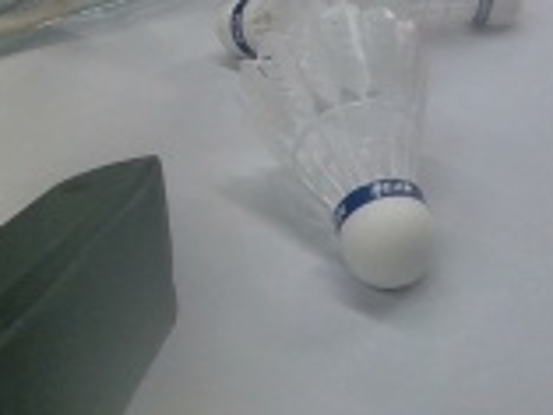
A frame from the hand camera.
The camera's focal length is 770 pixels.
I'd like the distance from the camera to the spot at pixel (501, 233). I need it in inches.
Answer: 8.8 in.
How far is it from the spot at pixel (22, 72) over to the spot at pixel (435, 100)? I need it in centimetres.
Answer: 17.8 cm.
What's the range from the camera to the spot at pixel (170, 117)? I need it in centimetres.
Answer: 30.6 cm.
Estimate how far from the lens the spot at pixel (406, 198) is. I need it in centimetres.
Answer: 20.0 cm.
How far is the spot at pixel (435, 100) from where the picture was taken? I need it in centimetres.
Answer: 29.7 cm.
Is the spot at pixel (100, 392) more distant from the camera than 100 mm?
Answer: No.
